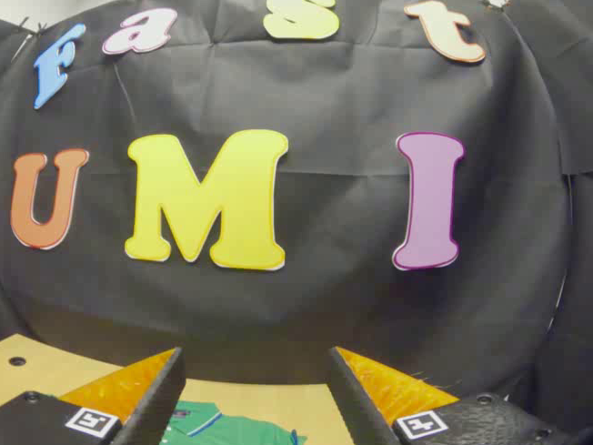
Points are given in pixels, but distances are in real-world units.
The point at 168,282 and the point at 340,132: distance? Close to 50.1 cm.
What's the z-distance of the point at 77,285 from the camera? Close to 53.4 cm.
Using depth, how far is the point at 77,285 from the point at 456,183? Somewhere around 89.1 cm.
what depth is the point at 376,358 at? The point at 376,358 sits about 61.1 cm away.
